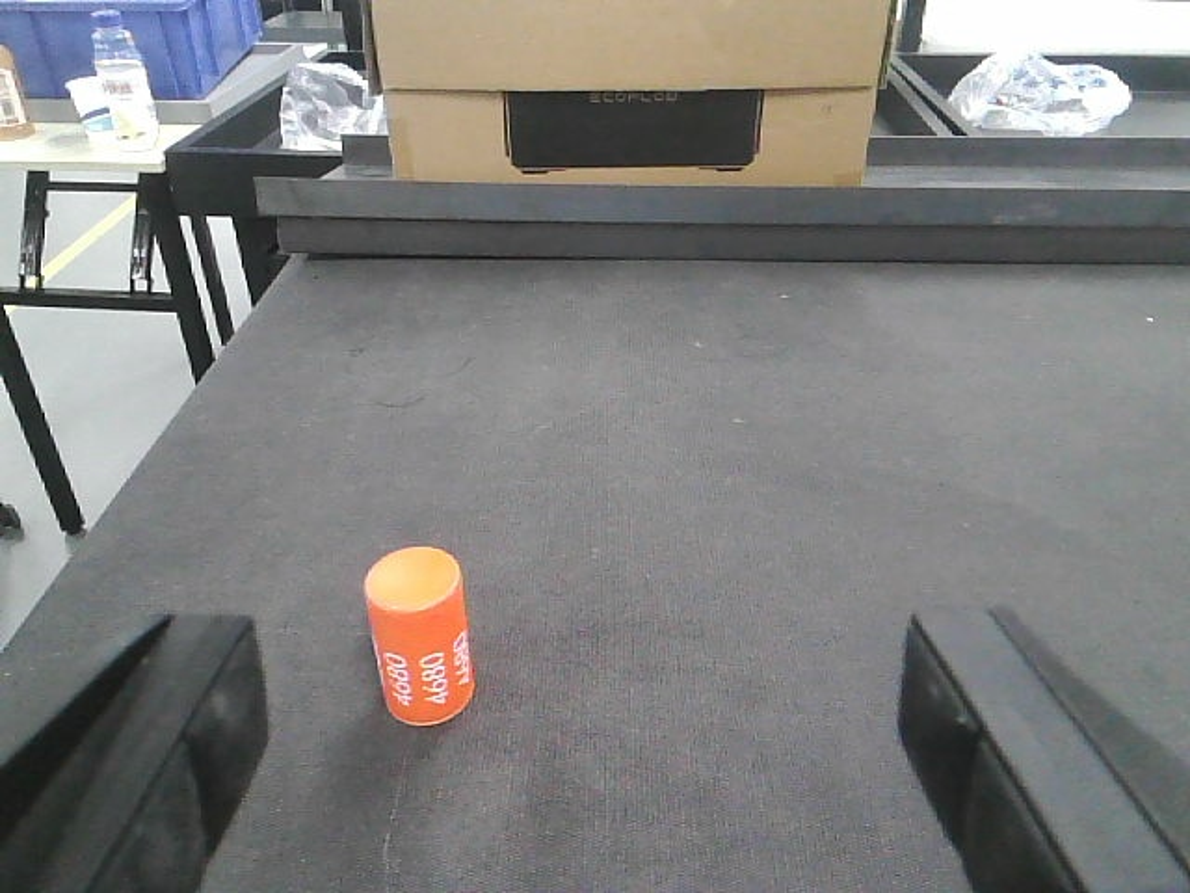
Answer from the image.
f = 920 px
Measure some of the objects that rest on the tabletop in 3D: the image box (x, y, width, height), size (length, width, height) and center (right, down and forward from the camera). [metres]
- orange cylindrical container: [364, 547, 110, 179]; [0.046, 0.039, 0.079]; [-0.084, 0.097, 0.455] m

